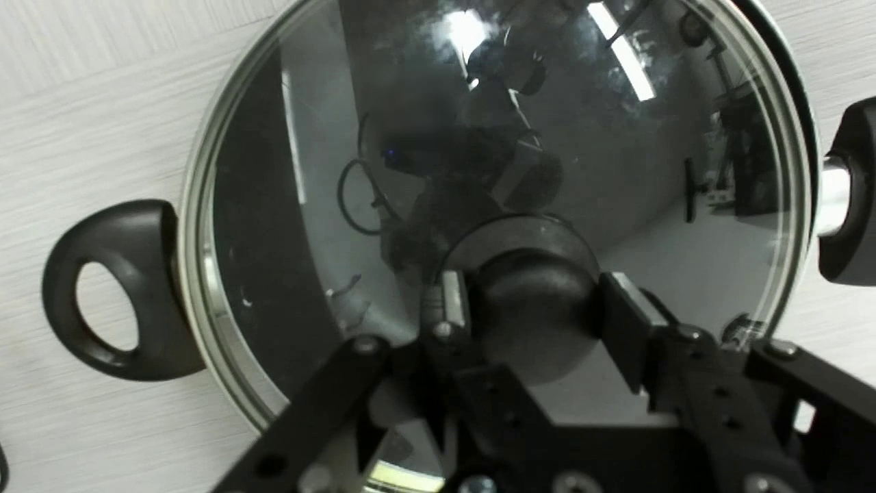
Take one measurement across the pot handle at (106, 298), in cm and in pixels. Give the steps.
Real span ~ 5.2 cm
Edges: (45, 310), (174, 286)
Apparent span = sqrt((174 - 45)**2 + (310 - 286)**2) = 131 px
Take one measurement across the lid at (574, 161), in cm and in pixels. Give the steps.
Real span ~ 24.4 cm
Edges: (184, 231), (800, 122)
Apparent span = sqrt((800 - 184)**2 + (231 - 122)**2) = 626 px
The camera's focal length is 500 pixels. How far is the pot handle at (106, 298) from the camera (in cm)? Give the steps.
Distance from the camera = focal length * real span / apparent span = 500 * 5.2 / 131 = 19.8 cm
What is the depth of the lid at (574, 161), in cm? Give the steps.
Distance from the camera = focal length * real span / apparent span = 500 * 24.4 / 626 = 19.5 cm
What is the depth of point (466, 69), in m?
0.189
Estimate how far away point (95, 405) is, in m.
0.363
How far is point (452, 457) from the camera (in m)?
0.109
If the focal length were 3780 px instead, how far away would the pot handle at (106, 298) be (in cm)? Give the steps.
Distance from the camera = focal length * real span / apparent span = 3780 * 5.2 / 131 = 150.0 cm
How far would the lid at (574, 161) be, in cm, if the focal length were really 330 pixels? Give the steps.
Distance from the camera = focal length * real span / apparent span = 330 * 24.4 / 626 = 12.9 cm
